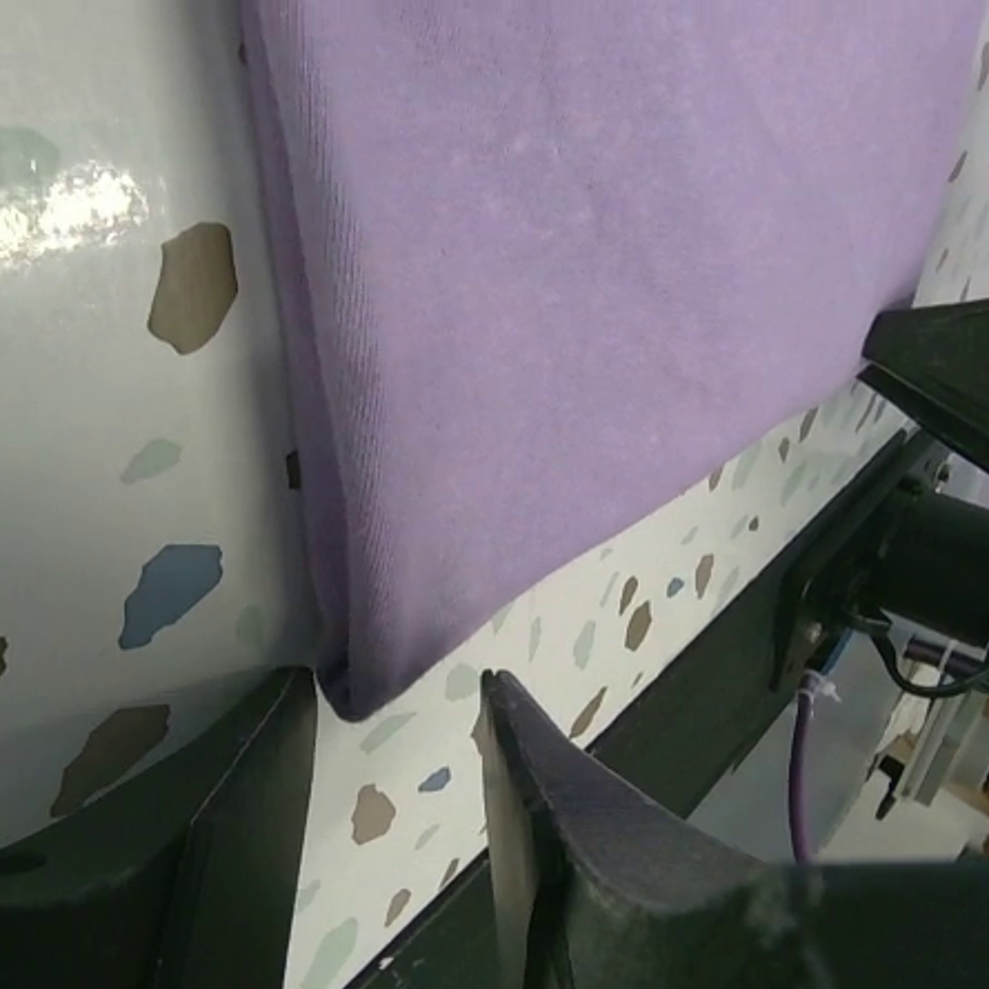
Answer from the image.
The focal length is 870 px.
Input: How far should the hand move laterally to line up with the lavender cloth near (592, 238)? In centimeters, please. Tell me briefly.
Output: Something like 3.4 cm right.
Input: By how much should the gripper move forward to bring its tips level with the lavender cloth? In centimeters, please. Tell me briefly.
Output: 5.3 cm forward.
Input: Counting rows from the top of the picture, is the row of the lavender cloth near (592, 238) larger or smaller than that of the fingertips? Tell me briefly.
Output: The row number is smaller for the lavender cloth near (592, 238).
